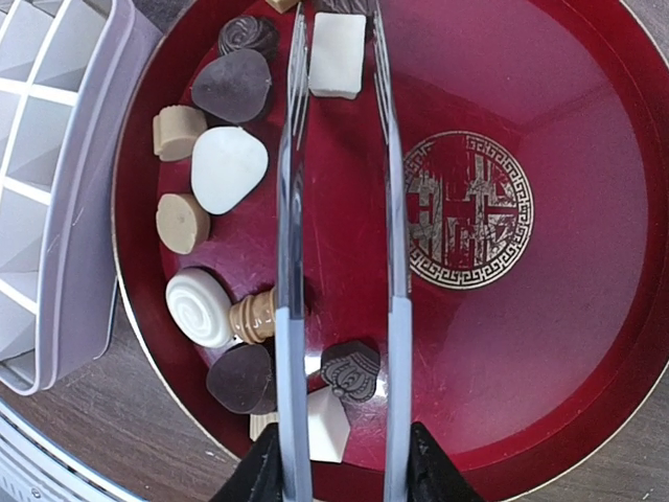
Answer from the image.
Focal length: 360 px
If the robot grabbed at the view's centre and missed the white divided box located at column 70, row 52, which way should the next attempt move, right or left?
left

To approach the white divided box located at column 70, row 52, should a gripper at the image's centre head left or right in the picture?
left

